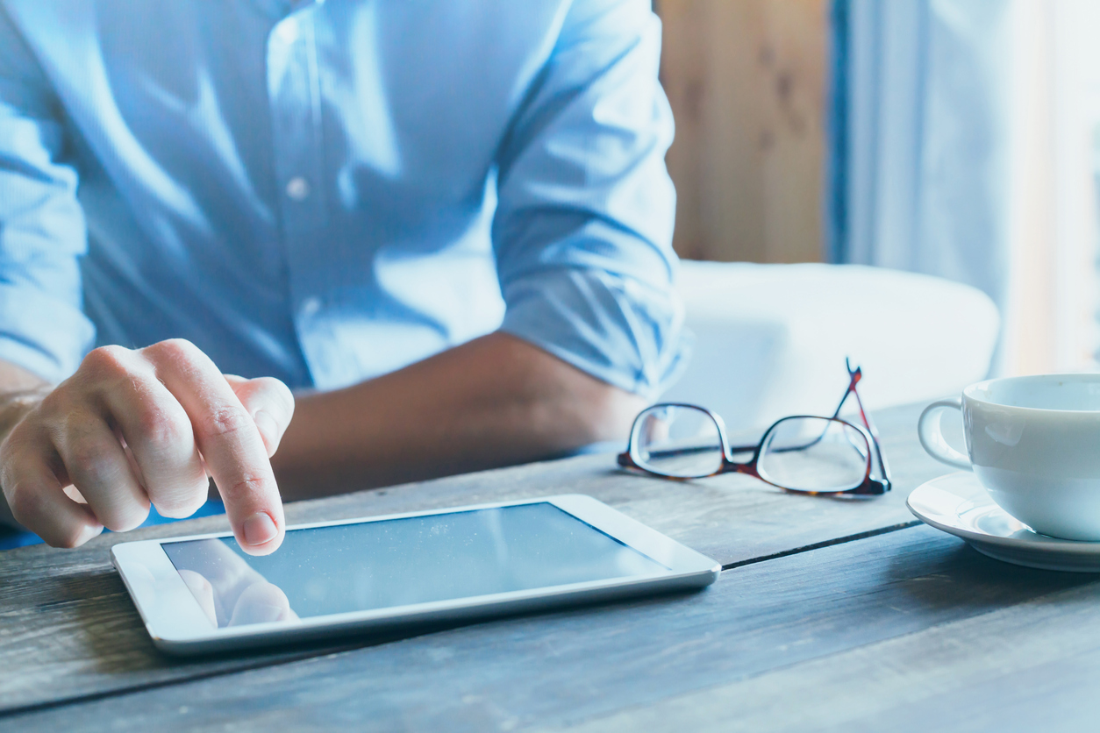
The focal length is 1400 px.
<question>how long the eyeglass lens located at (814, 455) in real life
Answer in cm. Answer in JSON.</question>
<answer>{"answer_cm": 5}</answer>
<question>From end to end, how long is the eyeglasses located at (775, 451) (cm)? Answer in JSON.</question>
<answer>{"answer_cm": 12}</answer>
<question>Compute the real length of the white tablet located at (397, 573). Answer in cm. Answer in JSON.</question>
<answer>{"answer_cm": 21}</answer>
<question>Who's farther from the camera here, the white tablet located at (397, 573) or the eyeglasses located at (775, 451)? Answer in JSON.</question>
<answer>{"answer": "eyeglasses"}</answer>
